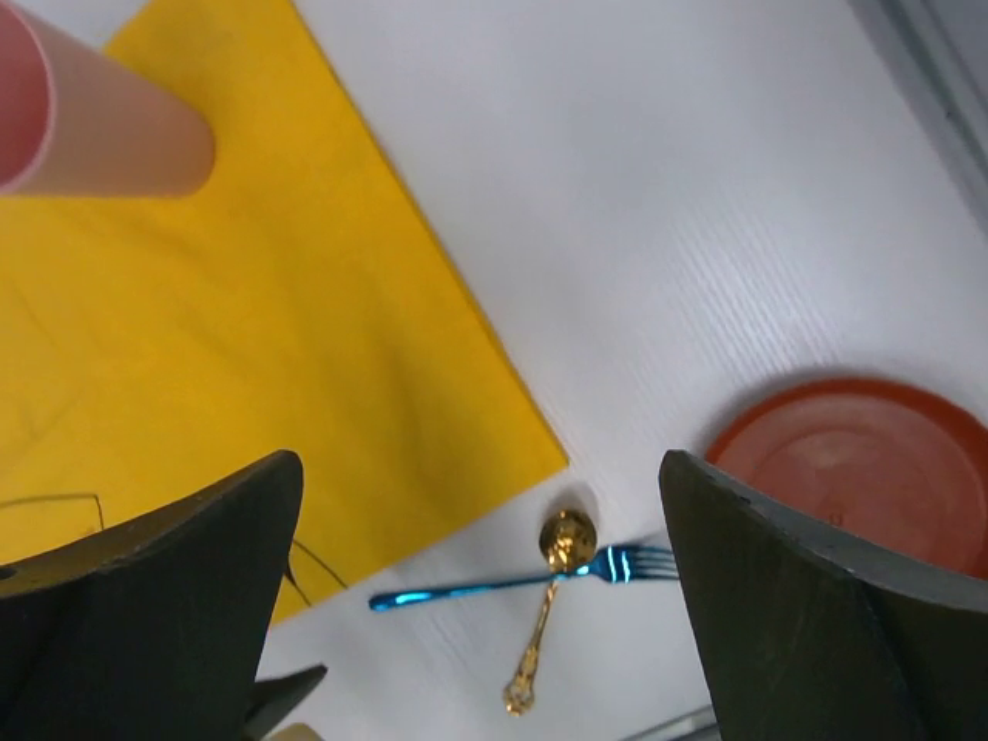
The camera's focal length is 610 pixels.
### Using the cup at (87, 130) as the anchor, say whether the gold spoon at (567, 539) is right or left of it in the image. Answer in JSON.
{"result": "right"}

### In the displayed image, does the gold spoon at (567, 539) lie down or up relative to the cup at (87, 130)? Answer in JSON.
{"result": "down"}

### Taking the cup at (87, 130) as the reference point, is the blue fork at (619, 564) to the right or to the left in the picture? Answer in JSON.
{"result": "right"}

### Relative to the photo, should the blue fork at (619, 564) be pushed down or up so it arrives at the cup at (87, 130)? Answer in JSON.
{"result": "up"}

